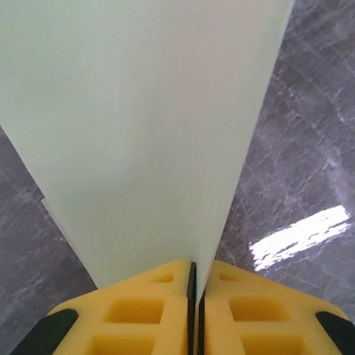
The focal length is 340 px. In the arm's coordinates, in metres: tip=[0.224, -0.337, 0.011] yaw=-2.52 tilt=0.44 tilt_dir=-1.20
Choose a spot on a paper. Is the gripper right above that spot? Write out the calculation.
Paper: pixel (127, 99)
Spot straight below the gripper: (195, 275)
Offset right in the picture ≈ -0.018 m
Offset up in the picture ≈ 0.049 m
Picture right, in the arm's axes = (cos(yaw), sin(yaw)) = (cos(-2.52), sin(-2.52)) = (-0.813, -0.582)
Picture up, in the arm's axes = (-sin(yaw), cos(yaw)) = (0.582, -0.813)
Move = offset right × picture right + offset up × picture up = -0.018 × (-0.813, -0.582) + 0.049 × (0.582, -0.813) = (0.043, -0.029) m
Goal = tip + move = (0.224, -0.337) + (0.043, -0.029) = (0.267, -0.366) m
Distance to move = √(0.043² + (-0.029)²) = 0.052 m
Lined up (within 0.02 m)? 0.052 ≥ 0.02, so no
